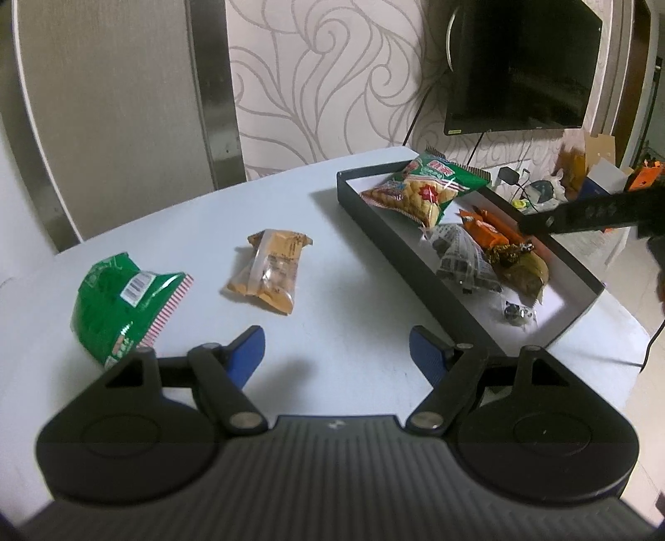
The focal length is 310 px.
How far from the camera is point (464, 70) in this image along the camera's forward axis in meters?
0.531

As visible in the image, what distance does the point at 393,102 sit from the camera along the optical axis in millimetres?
604

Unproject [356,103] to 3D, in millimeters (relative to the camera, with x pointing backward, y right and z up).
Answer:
(-571, 40, 310)

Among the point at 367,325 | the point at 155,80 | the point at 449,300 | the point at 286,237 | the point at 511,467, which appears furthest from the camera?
the point at 155,80

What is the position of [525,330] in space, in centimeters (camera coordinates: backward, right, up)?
(-24.1, 17.4, -6.8)

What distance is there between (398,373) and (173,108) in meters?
0.449

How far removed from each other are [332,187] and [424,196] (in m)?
0.151

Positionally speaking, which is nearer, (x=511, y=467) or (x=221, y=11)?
(x=511, y=467)

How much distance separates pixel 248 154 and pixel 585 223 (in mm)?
533

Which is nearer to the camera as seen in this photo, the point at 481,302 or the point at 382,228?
the point at 481,302

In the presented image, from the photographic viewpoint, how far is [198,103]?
1.269 feet

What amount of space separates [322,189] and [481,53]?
1.634 feet

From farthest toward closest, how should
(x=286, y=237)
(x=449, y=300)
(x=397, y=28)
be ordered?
(x=397, y=28)
(x=286, y=237)
(x=449, y=300)

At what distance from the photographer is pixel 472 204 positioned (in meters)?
0.384

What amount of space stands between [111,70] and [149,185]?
202 millimetres

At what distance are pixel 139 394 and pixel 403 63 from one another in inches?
27.09

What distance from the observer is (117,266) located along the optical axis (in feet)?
0.730

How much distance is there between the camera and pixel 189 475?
0.042 meters

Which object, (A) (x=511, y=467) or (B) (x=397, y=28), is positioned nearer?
(A) (x=511, y=467)

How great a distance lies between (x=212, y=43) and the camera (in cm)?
33.3

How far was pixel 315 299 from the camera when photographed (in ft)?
0.906

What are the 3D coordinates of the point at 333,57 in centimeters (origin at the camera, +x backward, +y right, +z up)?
(-48.5, -0.6, 36.8)

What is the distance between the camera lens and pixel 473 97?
586 millimetres
